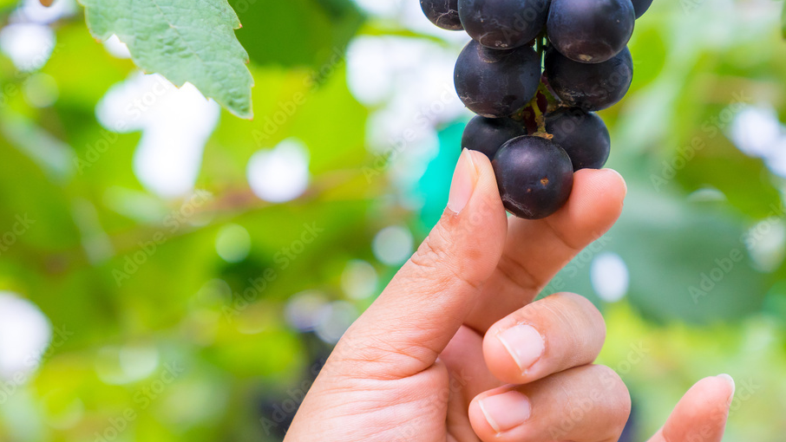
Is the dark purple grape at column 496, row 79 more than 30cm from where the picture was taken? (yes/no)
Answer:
no
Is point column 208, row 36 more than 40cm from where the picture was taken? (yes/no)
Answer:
no
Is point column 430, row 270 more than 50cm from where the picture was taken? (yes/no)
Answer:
no
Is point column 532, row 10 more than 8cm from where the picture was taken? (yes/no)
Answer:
yes
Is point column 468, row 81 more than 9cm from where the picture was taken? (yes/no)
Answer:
yes
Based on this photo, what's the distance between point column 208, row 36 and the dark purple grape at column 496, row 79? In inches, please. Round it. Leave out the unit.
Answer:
3
